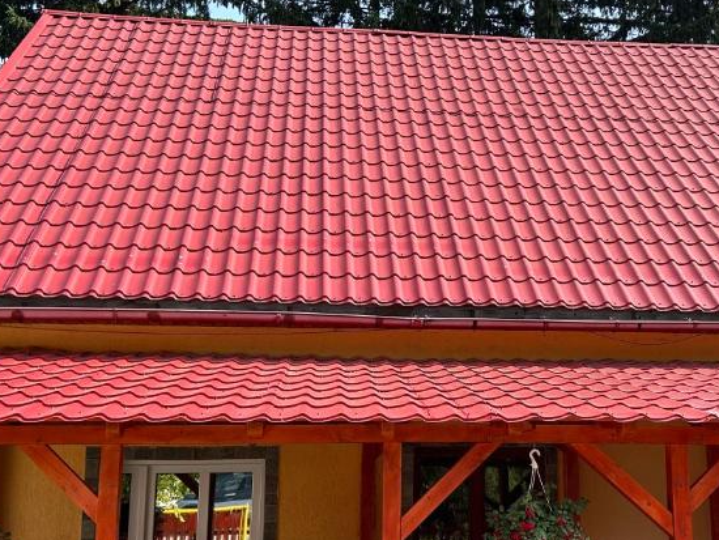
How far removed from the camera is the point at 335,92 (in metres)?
10.4

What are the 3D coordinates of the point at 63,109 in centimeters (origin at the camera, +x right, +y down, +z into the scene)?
(-292, -159, 949)

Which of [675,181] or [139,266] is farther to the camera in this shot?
[675,181]

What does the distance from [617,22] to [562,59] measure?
8.52 meters

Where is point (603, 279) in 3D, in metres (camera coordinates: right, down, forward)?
(2.02, 0.07, 7.34)

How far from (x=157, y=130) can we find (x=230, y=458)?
11.1ft

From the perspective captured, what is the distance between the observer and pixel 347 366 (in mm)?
6549

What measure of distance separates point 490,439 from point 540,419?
451mm

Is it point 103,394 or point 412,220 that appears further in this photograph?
point 412,220

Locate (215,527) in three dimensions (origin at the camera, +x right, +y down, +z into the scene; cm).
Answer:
(-122, 220, 783)

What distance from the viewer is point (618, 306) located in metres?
6.97

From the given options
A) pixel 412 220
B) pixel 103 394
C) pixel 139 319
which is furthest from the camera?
pixel 412 220

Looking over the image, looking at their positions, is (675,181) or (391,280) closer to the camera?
(391,280)

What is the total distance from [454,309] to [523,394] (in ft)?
4.52

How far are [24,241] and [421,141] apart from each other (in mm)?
3957

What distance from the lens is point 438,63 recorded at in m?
11.3

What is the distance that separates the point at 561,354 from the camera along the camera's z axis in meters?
7.27

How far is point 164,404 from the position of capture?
5.42m

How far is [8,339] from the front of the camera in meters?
7.21

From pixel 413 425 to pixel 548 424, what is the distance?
838 millimetres

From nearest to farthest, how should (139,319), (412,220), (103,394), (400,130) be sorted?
(103,394)
(139,319)
(412,220)
(400,130)

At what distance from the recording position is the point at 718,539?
24.1ft

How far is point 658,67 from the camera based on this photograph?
37.6 feet
